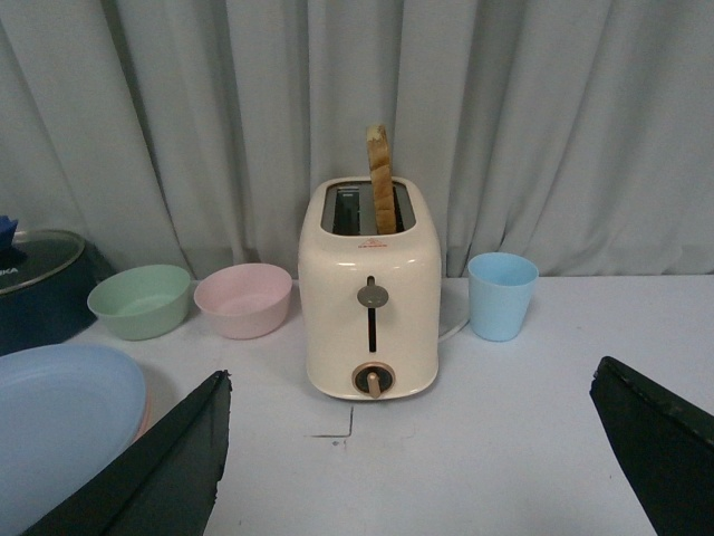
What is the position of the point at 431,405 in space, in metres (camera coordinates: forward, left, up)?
(0.431, -0.072, -0.129)

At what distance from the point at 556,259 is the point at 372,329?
0.358 metres

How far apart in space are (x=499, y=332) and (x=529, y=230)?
15.8 centimetres

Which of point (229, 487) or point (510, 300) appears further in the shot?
point (510, 300)

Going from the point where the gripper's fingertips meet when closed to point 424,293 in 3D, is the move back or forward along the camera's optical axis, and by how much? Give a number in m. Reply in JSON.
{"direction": "forward", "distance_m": 0.281}

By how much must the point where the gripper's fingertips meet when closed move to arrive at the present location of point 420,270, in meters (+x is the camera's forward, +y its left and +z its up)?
(0.273, -0.044, 0.025)

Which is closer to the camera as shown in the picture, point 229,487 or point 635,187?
point 229,487

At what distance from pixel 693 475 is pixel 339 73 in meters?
0.496

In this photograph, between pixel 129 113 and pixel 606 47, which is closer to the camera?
pixel 606 47

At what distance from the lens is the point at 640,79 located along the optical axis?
484 mm

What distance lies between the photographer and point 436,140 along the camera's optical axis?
505mm

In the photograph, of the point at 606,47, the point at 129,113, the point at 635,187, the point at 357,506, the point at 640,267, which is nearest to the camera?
the point at 357,506

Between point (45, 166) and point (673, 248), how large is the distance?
82.2 cm

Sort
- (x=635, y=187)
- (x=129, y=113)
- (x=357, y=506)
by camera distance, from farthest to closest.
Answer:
(x=635, y=187)
(x=129, y=113)
(x=357, y=506)

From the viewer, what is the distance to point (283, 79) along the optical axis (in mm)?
488

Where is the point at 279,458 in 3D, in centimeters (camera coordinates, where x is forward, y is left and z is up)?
(38.3, 6.8, -16.0)

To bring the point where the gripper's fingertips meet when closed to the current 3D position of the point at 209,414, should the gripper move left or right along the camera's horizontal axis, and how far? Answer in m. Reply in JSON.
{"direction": "left", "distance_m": 0.038}

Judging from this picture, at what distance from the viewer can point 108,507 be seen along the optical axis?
0.064m

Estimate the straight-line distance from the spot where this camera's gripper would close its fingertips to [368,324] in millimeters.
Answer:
281

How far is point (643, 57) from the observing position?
1.545 ft

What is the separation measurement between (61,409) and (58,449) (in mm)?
52

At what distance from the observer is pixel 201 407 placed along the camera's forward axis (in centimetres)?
8.6

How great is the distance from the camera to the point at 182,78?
490 millimetres

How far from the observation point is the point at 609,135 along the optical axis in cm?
52.0

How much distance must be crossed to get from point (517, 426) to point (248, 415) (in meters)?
0.253

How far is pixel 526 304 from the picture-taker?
49.3 centimetres

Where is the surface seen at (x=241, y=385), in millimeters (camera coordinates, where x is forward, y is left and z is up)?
(463, 121, -117)
